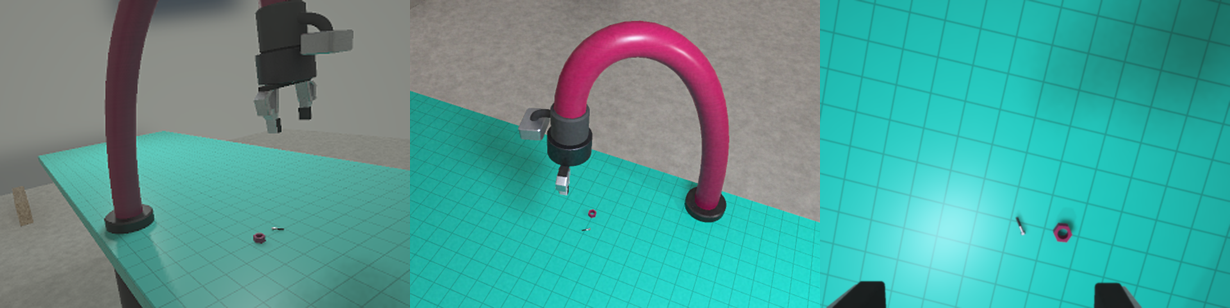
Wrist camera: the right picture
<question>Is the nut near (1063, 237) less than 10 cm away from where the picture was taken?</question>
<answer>no</answer>
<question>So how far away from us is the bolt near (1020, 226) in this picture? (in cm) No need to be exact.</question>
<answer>26 cm or so.</answer>
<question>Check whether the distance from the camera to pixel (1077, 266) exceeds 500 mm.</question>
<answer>no</answer>
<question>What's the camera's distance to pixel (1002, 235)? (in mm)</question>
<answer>It's 263 mm away.</answer>
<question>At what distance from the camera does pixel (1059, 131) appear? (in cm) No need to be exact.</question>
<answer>Depth: 25 cm.</answer>
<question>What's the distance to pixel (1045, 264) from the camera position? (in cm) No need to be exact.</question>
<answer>Estimated at 26 cm.</answer>
